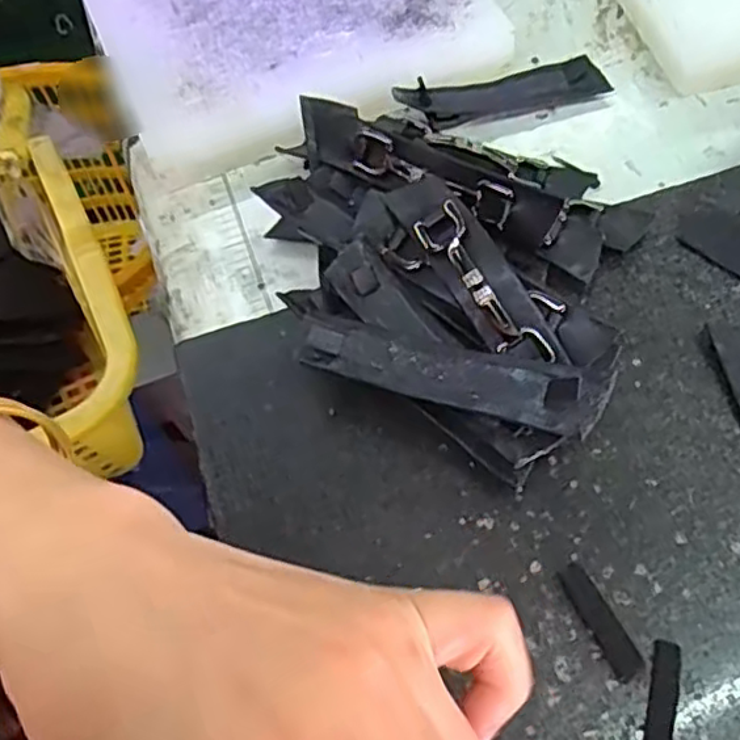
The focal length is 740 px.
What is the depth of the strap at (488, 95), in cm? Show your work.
Endpoints: (410, 108), (606, 77)
Actual size ≈ 10.4 cm
Size in pixels = √((606 − 410)² + (108 − 77)²) = 198 px
Depth = focal length × actual size ÷ size in pixels = 740 × 10.4 ÷ 198 = 38.9 cm
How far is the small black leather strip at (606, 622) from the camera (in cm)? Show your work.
Endpoints: (566, 564), (635, 677)
Actual size ≈ 4.4 cm
Size in pixels = √((635 − 566)² + (677 − 564)²) = 132 px
Depth = focal length × actual size ÷ size in pixels = 740 × 4.4 ÷ 132 = 24.7 cm
